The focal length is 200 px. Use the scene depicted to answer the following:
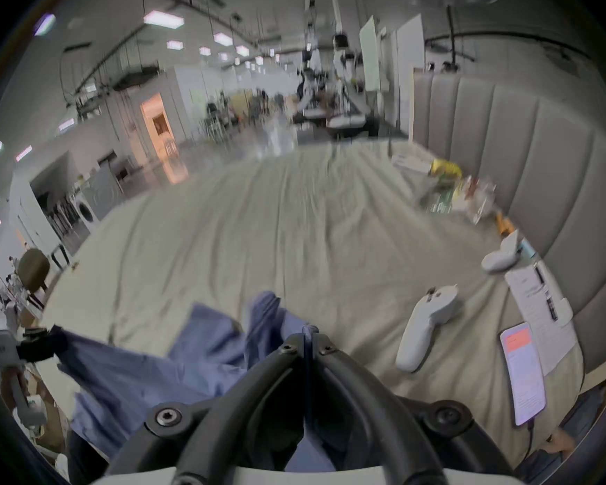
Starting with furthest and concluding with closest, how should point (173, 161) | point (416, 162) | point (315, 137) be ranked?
point (173, 161) → point (315, 137) → point (416, 162)

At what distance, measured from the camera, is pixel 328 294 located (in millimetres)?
295

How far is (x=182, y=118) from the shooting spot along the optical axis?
16.686 ft

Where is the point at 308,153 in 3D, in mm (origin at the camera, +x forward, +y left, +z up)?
(780, -23, 373)

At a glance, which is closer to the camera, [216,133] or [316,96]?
[316,96]

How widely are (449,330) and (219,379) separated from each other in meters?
0.320

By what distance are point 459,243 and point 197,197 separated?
802 mm

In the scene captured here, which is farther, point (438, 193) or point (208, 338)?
point (438, 193)

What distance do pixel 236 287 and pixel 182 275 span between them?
0.486 feet

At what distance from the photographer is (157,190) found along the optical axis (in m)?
0.893

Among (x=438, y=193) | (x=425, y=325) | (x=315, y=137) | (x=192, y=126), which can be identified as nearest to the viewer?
(x=425, y=325)

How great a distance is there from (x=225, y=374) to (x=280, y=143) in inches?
134.89

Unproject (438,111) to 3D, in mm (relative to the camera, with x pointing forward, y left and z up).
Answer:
(514, -498, 499)

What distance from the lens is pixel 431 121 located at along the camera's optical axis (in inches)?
22.83

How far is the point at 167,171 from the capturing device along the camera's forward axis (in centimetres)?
370.8

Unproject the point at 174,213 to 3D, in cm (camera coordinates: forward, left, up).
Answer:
(60.5, 45.9, 10.9)

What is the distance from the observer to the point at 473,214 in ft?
1.095

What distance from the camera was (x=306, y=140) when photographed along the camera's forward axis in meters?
2.860

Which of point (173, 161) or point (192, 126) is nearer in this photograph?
point (173, 161)

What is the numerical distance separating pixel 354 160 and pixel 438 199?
0.339 m

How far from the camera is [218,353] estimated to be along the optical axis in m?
0.241

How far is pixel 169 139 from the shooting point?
17.599ft

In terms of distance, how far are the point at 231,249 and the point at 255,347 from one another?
0.238m
